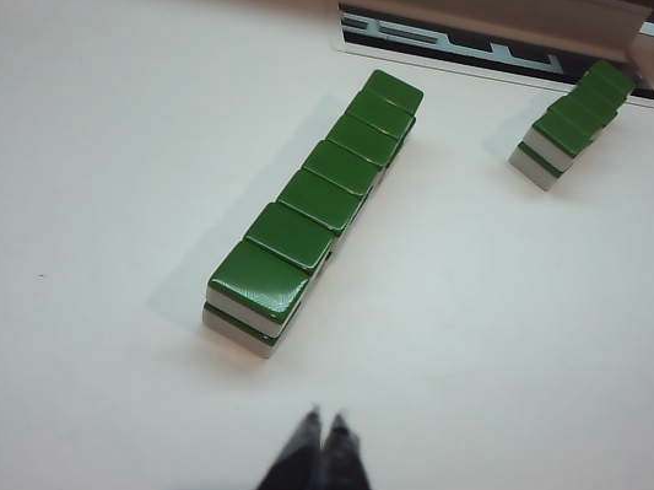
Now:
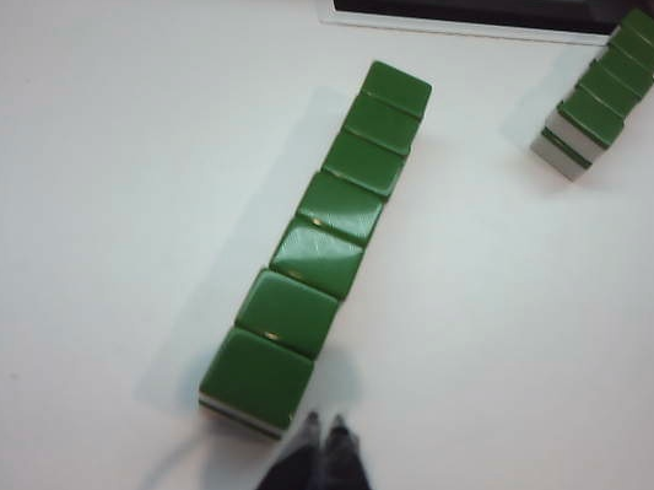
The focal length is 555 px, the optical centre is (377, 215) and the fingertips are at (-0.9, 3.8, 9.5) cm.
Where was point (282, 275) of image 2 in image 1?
[286, 206]
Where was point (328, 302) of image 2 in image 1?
[324, 232]
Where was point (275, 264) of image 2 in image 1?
[280, 200]
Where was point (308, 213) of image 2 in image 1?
[310, 169]
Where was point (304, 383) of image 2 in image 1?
[300, 289]
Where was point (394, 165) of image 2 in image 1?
[389, 145]
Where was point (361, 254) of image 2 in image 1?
[355, 204]
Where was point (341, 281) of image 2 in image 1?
[337, 218]
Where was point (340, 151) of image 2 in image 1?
[341, 128]
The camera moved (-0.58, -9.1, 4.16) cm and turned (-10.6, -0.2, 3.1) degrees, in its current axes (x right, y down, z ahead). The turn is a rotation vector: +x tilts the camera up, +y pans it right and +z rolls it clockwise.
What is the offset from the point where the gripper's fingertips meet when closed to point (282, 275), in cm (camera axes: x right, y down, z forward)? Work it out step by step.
Match in image 1: (286, 206)
Lens distortion: small
With the camera's turn undone = (286, 206) rotated by (10.6, 0.2, -3.1) degrees = (283, 107)
Shift in y = 107 - 275 = -168 px
Pixels from centre = 107 - 215 = -108 px
Depth = (focal length * move down - pixels from centre * move ahead) / shift = (555 * (-9.1) - (-108) * 4.16) / (-168) = (-5050.5 - (-449.28)) / (-168) = -4601.22 / (-168) = 27.4 cm
Right of the camera = (x - centre x) * depth / focal length = (282 - 377) * 27.4 / 555 = -4.7 cm
Down from the camera = (y - centre y) * depth / focal length = (275 - 215) * 27.4 / 555 = 3.0 cm
Offset = (right, down, depth) - fingertips = (-4.7, 3.0, 27.4) - (-0.9, 3.8, 9.5) = (-3.8, -0.8, 17.9) cm
Would the fingertips close on that exact spot? no
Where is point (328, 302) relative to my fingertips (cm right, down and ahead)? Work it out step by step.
Match in image 1: (324, 232)
Lens distortion: small
With the camera's turn undone = (324, 232) rotated by (10.6, 0.2, -3.1) degrees = (324, 132)
Shift in y = 132 - 302 = -170 px
Pixels from centre = 132 - 215 = -83 px
Depth = (focal length * move down - pixels from centre * move ahead) / shift = (555 * (-9.1) - (-83) * 4.16) / (-170) = (-5050.5 - (-345.28)) / (-170) = -4705.22 / (-170) = 27.7 cm
Right of the camera = (x - centre x) * depth / focal length = (328 - 377) * 27.7 / 555 = -2.4 cm
Down from the camera = (y - centre y) * depth / focal length = (302 - 215) * 27.7 / 555 = 4.3 cm
Offset = (right, down, depth) - fingertips = (-2.4, 4.3, 27.7) - (-0.9, 3.8, 9.5) = (-1.5, 0.5, 18.2) cm
Would the fingertips close on that exact spot? no
